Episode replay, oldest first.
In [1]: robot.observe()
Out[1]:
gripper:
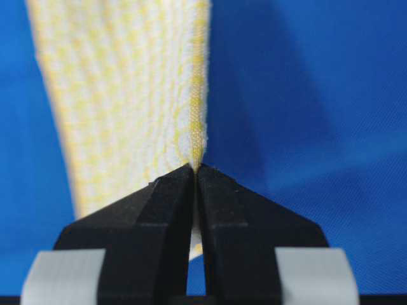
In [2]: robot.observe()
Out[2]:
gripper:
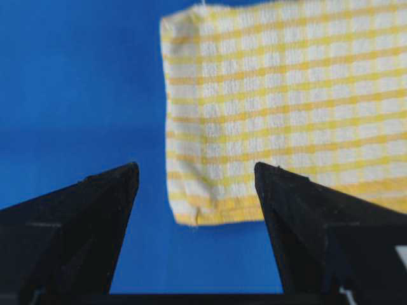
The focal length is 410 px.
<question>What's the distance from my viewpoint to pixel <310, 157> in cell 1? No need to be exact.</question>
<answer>24 cm</answer>
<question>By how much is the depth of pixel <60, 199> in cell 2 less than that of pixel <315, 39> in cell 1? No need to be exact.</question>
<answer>15 cm</answer>
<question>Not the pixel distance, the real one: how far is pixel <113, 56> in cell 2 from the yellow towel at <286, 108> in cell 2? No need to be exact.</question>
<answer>13 cm</answer>
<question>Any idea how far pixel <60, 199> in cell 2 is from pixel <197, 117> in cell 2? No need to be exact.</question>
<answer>18 cm</answer>
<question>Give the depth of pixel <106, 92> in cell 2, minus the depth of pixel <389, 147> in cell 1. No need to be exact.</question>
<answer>7 cm</answer>
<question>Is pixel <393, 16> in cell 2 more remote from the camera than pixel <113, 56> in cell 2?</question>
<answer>nope</answer>
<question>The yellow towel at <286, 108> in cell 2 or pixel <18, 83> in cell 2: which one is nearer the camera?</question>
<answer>the yellow towel at <286, 108> in cell 2</answer>
